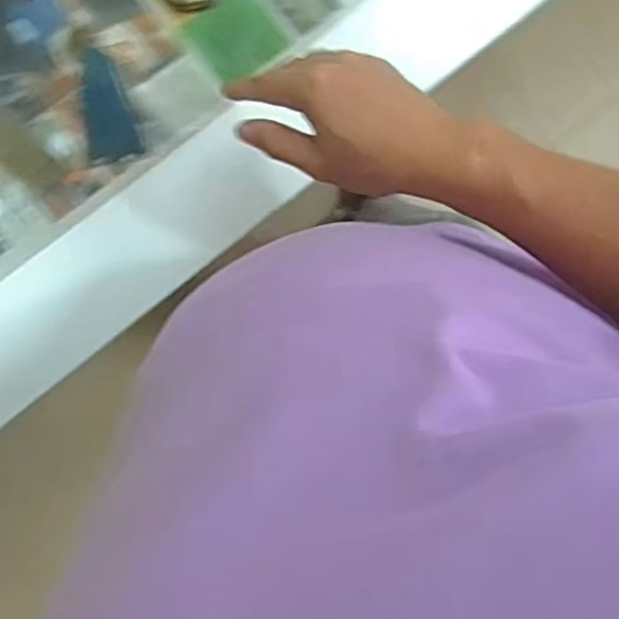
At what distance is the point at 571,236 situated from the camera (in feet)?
1.216

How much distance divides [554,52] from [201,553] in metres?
1.354

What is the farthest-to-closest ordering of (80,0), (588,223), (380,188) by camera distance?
(80,0)
(380,188)
(588,223)

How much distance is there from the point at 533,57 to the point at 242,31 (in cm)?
94.5

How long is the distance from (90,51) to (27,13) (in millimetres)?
59

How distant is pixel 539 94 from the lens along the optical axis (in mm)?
1362

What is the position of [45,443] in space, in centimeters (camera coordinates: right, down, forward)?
(-21.5, 10.7, 59.6)

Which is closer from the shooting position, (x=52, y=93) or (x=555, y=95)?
(x=52, y=93)

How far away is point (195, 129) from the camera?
1.922 feet

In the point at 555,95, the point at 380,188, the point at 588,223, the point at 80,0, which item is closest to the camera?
the point at 588,223

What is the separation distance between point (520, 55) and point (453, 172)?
108.6 cm

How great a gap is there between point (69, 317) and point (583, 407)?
455mm

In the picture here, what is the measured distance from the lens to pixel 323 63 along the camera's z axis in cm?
40.9

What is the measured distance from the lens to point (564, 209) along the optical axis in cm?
36.8

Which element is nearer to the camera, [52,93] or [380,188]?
[380,188]

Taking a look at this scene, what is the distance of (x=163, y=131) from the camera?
0.579m

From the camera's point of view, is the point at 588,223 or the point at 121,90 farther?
the point at 121,90

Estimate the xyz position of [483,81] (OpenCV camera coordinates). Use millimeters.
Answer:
(356, -464, 1340)

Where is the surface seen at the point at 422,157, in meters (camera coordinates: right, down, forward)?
(0.066, -0.089, 0.390)

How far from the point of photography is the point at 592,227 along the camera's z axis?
0.362 metres

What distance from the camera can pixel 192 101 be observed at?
583 mm

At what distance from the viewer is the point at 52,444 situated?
59.7cm

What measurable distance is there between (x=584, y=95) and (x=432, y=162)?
1158 millimetres
